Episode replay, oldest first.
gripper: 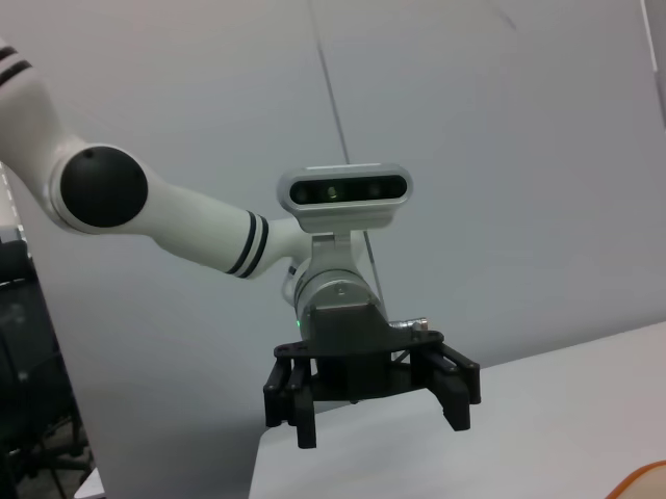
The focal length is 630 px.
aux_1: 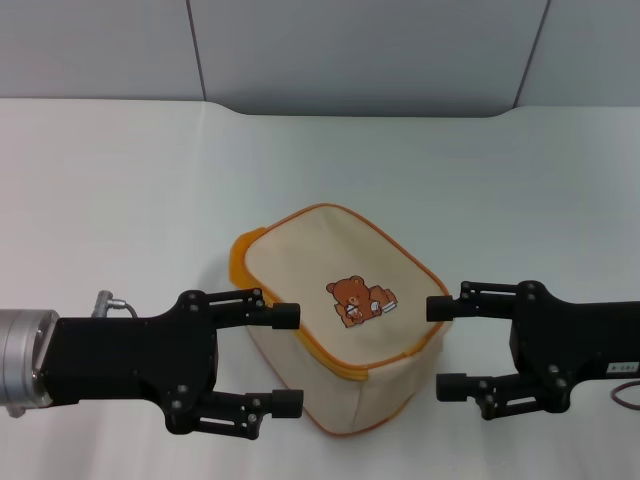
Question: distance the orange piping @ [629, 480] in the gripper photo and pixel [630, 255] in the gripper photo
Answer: ~472 mm

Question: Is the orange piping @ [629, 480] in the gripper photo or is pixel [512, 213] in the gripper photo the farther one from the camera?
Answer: Pixel [512, 213] in the gripper photo

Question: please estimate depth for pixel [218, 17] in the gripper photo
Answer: ~816 mm

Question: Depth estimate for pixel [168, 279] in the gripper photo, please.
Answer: ~851 mm

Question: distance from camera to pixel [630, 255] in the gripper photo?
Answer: ~873 mm

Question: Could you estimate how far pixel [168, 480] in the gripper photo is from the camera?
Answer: ~873 mm

